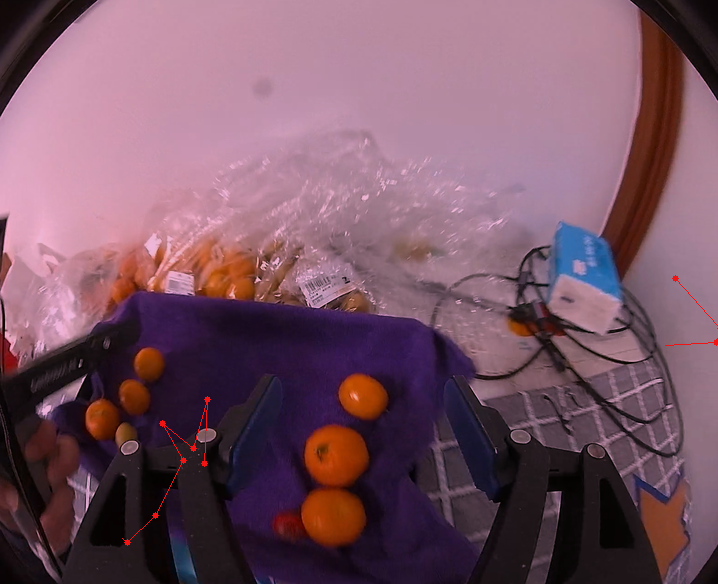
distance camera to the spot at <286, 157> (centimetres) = 28.3
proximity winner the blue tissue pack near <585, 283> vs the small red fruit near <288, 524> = small red fruit
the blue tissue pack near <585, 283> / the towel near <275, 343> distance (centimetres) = 31.8
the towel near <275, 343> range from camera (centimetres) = 24.8
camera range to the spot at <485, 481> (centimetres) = 5.9
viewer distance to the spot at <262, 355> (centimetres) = 24.2
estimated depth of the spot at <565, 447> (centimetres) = 16.3
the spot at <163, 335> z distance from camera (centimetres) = 25.5
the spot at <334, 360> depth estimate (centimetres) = 23.5
